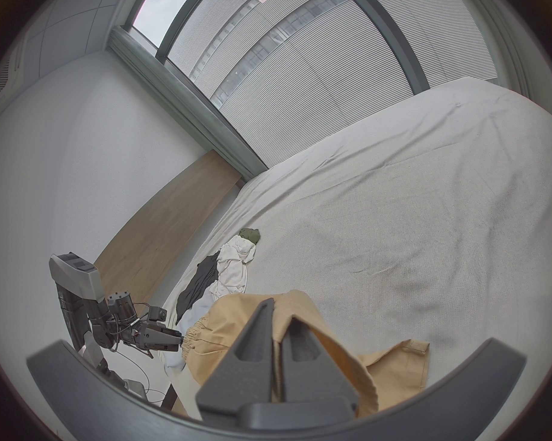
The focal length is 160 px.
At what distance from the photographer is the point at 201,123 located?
1.126m

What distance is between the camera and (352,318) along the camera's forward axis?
0.204 metres

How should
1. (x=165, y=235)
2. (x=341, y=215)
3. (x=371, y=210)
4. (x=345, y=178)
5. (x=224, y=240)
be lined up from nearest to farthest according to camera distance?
(x=371, y=210), (x=341, y=215), (x=345, y=178), (x=224, y=240), (x=165, y=235)

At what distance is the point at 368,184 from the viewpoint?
0.380 m

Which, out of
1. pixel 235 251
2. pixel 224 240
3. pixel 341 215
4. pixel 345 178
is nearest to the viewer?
pixel 341 215

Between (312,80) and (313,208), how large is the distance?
1013 mm

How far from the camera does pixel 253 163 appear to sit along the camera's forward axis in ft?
4.411

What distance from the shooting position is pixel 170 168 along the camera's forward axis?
1.080 m

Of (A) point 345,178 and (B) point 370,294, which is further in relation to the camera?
(A) point 345,178

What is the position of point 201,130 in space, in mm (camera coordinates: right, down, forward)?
(-662, -795, 1178)

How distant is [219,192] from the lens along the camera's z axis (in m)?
1.271

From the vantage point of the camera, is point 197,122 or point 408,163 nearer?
point 408,163

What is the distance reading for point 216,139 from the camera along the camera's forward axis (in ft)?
4.024

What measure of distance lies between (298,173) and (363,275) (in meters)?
0.632

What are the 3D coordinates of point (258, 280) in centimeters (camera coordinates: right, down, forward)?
(-4.8, 16.8, 41.9)

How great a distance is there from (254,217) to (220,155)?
96.8 centimetres

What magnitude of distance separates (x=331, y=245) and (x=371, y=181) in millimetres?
217

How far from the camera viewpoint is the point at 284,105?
40.34 inches

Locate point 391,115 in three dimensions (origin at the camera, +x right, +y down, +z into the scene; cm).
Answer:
(56.8, -51.5, 56.2)

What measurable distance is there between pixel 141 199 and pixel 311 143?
4.402 ft

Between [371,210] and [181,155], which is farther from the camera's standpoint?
[181,155]

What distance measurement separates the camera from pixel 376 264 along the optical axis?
0.778ft

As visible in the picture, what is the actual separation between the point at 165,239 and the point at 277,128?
1177 mm
